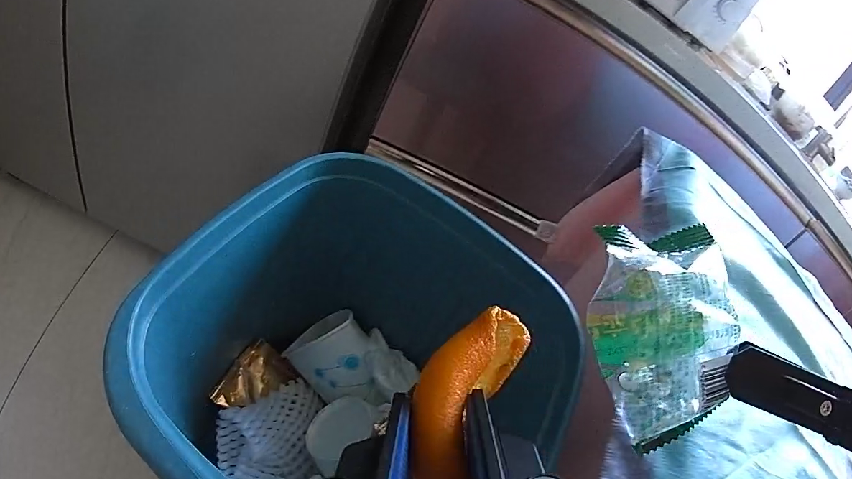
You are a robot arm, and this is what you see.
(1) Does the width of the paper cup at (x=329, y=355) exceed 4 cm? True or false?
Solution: True.
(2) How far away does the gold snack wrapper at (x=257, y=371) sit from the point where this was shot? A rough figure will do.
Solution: About 32 cm.
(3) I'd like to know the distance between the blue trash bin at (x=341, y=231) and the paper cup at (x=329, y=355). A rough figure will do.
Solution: About 9 cm.
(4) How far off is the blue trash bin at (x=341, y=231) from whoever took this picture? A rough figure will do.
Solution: About 27 cm.
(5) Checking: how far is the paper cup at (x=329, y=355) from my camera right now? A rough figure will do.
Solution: About 31 cm.
